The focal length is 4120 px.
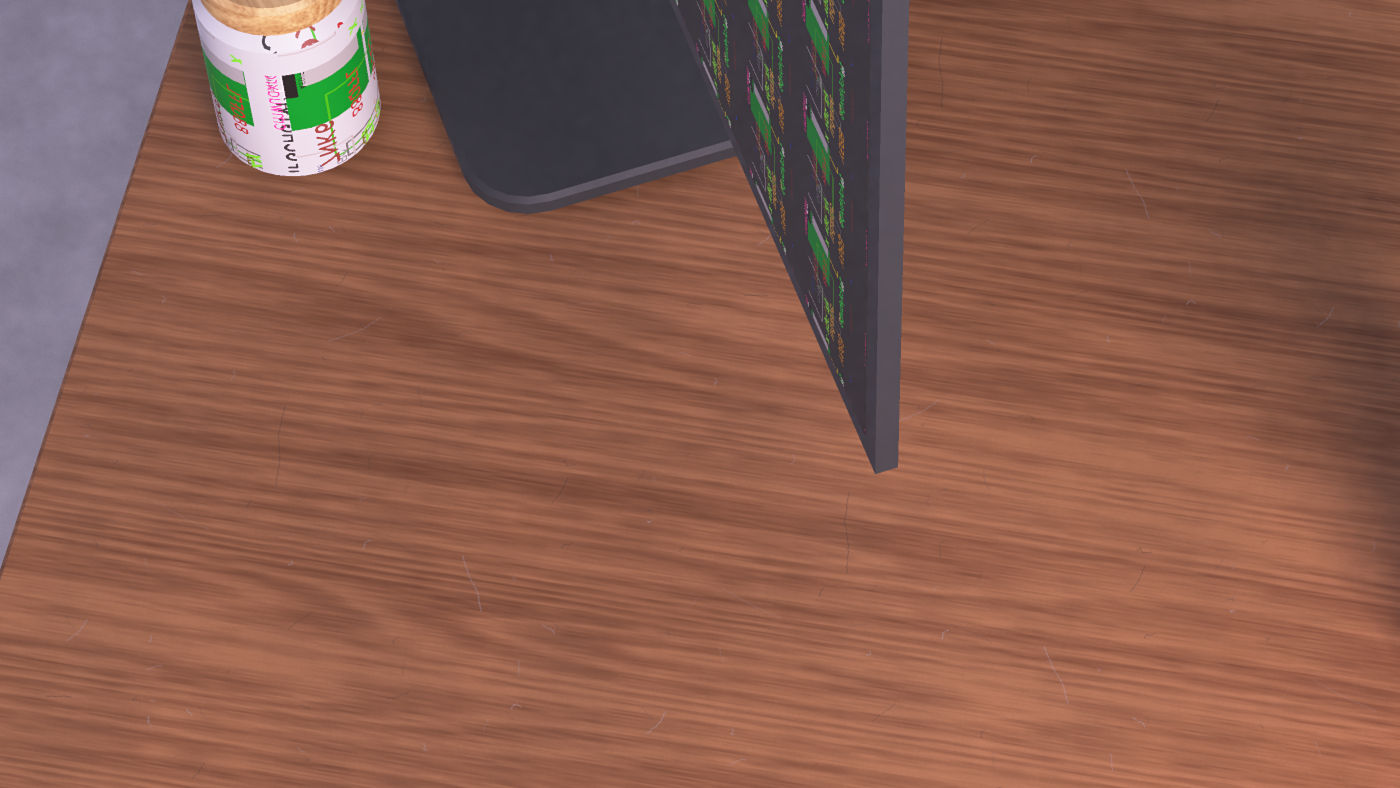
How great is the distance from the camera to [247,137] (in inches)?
58.81

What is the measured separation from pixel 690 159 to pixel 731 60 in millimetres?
130

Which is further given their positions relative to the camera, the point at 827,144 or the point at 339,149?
the point at 339,149

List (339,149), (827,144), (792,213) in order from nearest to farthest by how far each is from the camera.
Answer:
1. (827,144)
2. (792,213)
3. (339,149)

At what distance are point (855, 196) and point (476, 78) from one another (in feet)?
1.01

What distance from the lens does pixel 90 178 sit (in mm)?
2625

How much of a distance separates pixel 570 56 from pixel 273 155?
0.387 feet

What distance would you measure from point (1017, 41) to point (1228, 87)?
80 mm

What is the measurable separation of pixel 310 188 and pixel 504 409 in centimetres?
12.2

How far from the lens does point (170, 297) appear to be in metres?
1.49

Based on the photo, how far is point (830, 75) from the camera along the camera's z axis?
1.23 meters

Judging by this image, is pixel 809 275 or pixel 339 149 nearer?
pixel 809 275

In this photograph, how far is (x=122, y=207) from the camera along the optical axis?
1.51 metres

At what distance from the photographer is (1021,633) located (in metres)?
1.40

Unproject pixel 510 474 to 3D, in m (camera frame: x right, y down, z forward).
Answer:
(-0.066, 0.028, 1.442)

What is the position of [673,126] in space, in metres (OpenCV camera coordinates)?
(-0.010, -0.098, 1.509)

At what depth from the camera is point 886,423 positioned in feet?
4.35

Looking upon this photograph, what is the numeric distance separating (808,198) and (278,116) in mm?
246

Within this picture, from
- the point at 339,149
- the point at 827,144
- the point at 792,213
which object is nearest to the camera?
the point at 827,144

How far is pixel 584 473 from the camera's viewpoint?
144.1cm

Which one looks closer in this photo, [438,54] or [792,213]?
[792,213]

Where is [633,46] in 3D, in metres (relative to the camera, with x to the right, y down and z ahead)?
(-0.025, -0.129, 1.530)

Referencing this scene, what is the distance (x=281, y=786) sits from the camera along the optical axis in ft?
4.52
